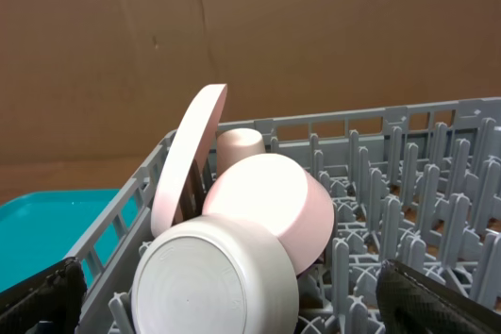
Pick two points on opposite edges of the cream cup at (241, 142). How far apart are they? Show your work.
True size ≈ 6.0 cm
Endpoints: (217, 156), (260, 133)
Size in pixels = √((260 - 217)² + (156 - 133)²) = 49 px
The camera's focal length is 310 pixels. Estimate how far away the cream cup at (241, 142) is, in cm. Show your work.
Distance from the camera = focal length · true size / size in pixels = 310 · 6.0 / 49 = 38.0 cm
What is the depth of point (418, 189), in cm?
39.2
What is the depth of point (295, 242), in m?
0.228
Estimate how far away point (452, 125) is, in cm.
42.5
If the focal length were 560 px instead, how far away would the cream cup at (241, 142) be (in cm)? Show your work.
Distance from the camera = focal length · true size / size in pixels = 560 · 6.0 / 49 = 68.6 cm
